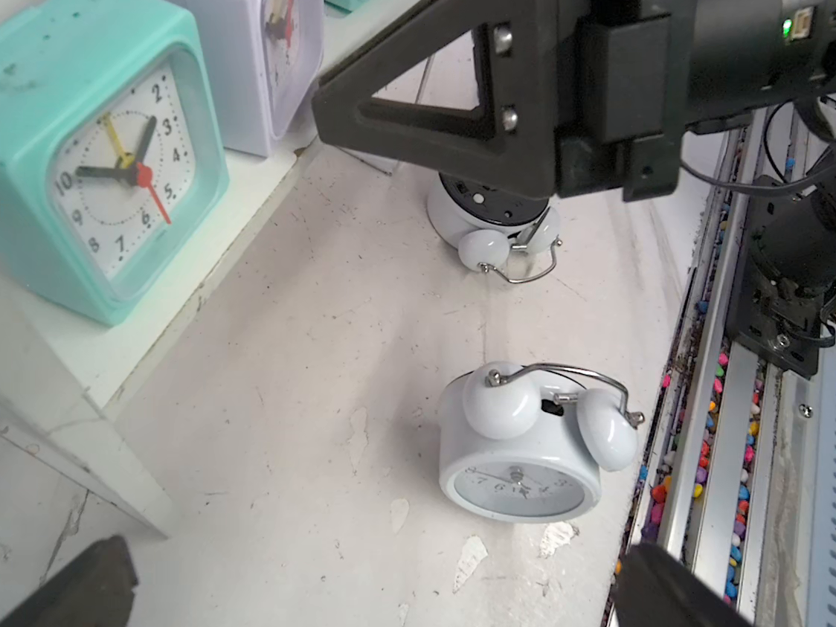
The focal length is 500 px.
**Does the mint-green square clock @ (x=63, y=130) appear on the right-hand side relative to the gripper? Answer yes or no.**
No.

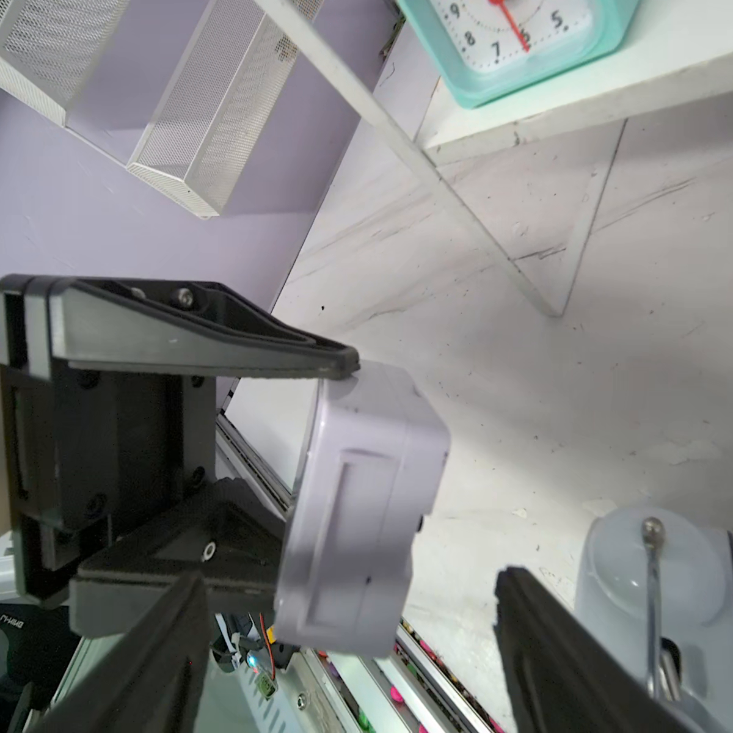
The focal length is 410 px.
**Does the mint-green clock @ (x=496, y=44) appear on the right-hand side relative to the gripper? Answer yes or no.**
Yes.

